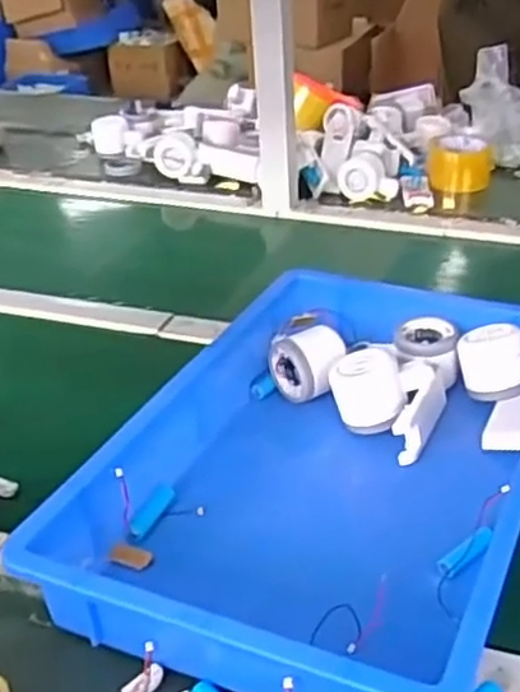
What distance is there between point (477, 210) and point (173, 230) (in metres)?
0.460

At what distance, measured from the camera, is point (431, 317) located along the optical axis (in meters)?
0.724

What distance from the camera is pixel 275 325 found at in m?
0.756

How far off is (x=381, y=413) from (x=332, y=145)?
60.9cm

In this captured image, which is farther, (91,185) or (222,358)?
(91,185)

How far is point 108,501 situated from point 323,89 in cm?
84.5

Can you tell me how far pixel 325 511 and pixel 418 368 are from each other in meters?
0.148

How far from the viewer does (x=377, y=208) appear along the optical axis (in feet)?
3.628

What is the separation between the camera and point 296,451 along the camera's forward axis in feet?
2.192

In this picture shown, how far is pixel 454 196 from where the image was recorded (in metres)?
1.158

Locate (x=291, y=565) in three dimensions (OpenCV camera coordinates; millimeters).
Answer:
(22, 157, 570)

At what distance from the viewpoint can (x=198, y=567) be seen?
0.570 m

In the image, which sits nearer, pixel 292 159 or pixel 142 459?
pixel 142 459

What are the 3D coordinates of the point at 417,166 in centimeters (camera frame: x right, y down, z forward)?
(23.0, -25.9, 118.8)

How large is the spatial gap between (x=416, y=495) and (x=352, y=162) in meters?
0.630

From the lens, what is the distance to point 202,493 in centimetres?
62.6

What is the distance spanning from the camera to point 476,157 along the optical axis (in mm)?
1148

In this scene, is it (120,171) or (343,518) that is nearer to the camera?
(343,518)

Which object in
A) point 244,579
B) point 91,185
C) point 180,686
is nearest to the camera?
point 180,686

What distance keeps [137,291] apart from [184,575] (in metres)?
0.835

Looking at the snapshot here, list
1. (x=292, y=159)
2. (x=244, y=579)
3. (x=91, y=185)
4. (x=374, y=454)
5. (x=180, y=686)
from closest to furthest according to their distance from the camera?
(x=180, y=686)
(x=244, y=579)
(x=374, y=454)
(x=292, y=159)
(x=91, y=185)

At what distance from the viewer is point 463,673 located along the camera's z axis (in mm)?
407

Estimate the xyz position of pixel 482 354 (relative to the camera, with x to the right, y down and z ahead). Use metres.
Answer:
(0.194, 0.008, 0.694)
